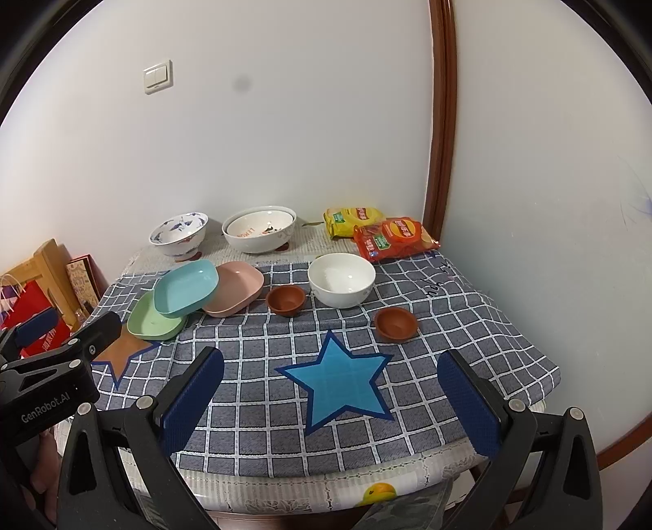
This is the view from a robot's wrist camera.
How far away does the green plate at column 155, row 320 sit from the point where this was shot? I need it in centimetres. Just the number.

41.7

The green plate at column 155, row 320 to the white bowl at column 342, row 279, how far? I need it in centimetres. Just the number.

39.6

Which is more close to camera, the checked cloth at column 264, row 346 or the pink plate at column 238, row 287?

checked cloth

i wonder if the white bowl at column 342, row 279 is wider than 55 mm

yes

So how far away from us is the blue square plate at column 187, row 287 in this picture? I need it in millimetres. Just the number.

454

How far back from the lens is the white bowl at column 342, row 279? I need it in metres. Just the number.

0.491

